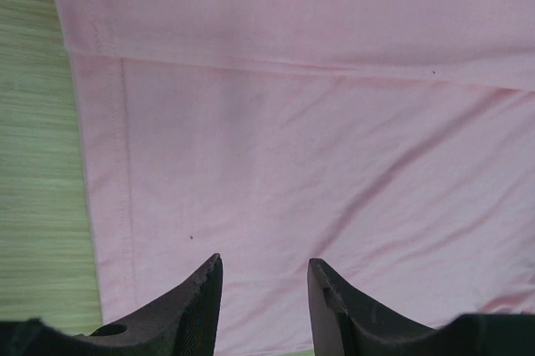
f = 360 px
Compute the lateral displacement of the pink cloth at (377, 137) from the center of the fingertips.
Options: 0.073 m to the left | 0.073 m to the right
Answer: 0.073 m to the right
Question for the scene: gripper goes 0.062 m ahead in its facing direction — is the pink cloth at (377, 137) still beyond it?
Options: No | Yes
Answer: Yes
